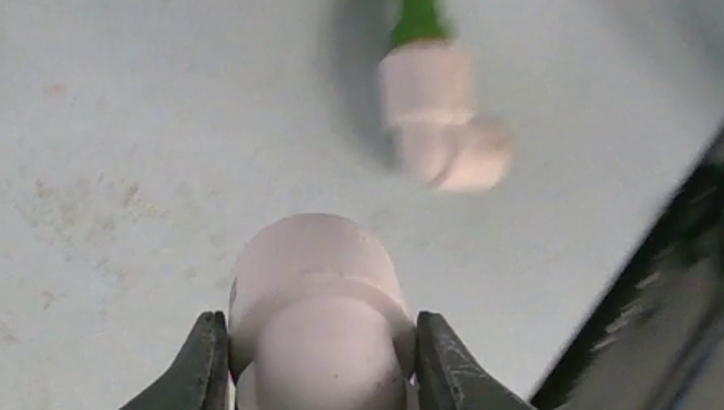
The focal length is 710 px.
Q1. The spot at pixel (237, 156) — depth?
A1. Around 289 mm.

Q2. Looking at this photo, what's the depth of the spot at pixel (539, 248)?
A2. Around 353 mm.

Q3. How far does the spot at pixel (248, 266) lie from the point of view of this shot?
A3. Around 143 mm.

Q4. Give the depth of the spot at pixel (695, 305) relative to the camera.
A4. Around 392 mm.

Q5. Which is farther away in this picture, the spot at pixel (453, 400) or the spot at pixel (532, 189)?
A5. The spot at pixel (532, 189).

